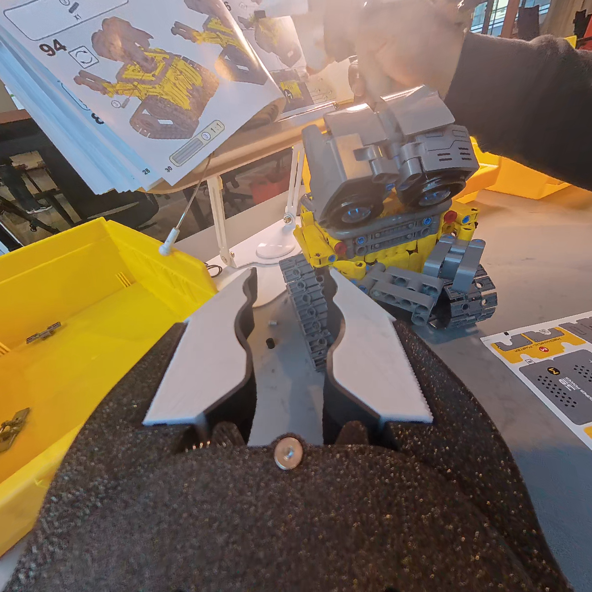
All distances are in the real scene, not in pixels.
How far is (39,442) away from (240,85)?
33.2 centimetres

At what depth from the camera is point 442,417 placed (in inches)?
2.49

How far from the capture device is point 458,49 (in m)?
0.207

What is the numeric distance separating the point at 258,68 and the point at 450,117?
0.164m

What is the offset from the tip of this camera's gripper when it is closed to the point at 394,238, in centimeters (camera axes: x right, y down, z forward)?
(6.9, -2.6, 2.0)

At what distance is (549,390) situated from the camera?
17.0cm

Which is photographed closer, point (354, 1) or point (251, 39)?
point (354, 1)

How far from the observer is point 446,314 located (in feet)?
0.682

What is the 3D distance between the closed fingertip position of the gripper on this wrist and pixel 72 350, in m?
0.309

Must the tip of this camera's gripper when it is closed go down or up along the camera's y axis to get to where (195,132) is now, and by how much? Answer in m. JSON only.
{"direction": "up", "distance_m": 0.102}

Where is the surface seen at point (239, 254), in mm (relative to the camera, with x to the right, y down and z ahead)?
(-91, -66, 398)

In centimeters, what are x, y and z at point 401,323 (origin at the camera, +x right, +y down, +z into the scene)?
(4.0, 1.1, 9.4)

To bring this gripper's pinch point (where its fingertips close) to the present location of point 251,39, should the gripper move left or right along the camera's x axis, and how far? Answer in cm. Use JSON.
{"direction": "left", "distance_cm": 4.3}

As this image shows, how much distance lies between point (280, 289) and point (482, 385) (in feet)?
0.707

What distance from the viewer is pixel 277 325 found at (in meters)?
0.269

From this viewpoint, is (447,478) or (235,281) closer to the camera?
(447,478)

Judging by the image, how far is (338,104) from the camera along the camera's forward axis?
320 mm

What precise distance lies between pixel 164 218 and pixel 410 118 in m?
3.105

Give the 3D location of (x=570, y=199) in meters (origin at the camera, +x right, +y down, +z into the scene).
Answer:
(0.389, -0.137, 0.352)

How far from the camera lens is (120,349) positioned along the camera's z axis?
28.0 cm

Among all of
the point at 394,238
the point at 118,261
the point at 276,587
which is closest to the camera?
the point at 276,587

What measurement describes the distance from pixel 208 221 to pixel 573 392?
2306mm

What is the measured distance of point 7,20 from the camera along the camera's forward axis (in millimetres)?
141

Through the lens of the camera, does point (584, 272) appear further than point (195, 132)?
Yes

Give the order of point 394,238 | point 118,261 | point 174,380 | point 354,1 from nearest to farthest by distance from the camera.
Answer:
point 174,380, point 394,238, point 354,1, point 118,261

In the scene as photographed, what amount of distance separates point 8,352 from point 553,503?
1.736 ft

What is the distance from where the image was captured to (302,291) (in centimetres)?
20.1
